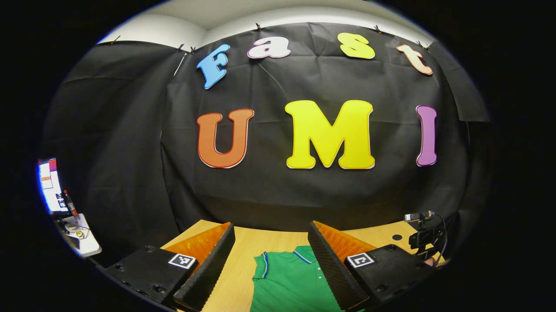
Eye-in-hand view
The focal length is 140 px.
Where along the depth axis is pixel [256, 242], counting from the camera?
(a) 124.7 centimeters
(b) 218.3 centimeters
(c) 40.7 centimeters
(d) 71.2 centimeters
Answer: c
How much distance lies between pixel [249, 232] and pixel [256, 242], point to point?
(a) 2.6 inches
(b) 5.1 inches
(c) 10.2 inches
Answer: a
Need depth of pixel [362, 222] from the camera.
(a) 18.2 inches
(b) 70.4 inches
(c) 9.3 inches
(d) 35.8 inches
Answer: a
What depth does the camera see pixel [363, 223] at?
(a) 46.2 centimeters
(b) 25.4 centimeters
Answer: a
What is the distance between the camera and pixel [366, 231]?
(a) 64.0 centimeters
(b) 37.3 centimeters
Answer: b
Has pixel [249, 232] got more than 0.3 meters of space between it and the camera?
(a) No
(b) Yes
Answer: b
